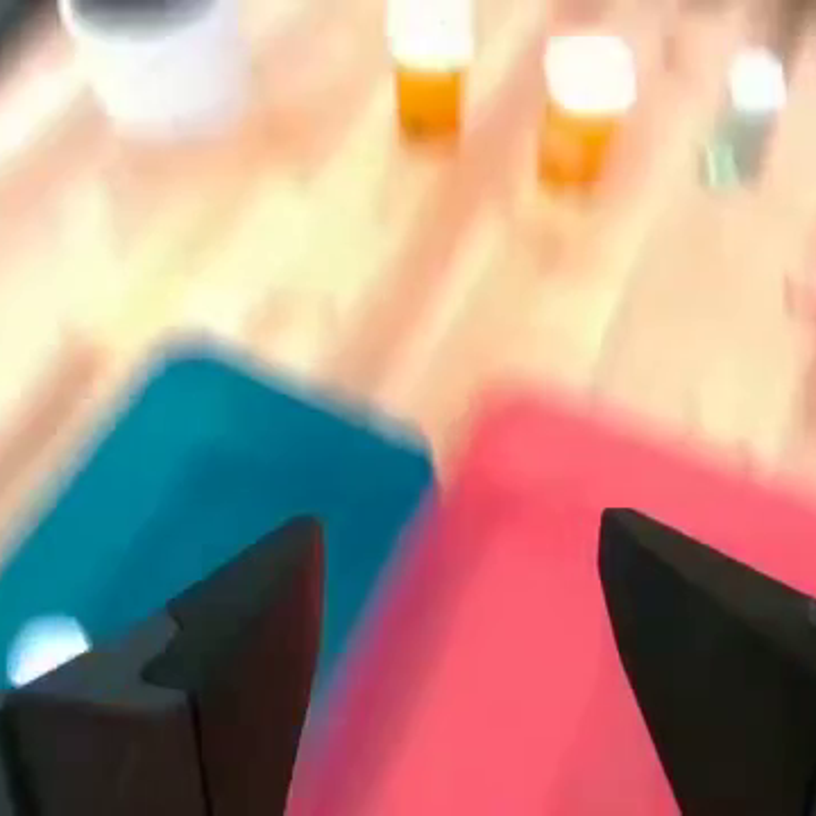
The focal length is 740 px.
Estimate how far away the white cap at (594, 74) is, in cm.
37.8
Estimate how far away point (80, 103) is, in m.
0.47
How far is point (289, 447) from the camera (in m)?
0.33
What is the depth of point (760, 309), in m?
0.38
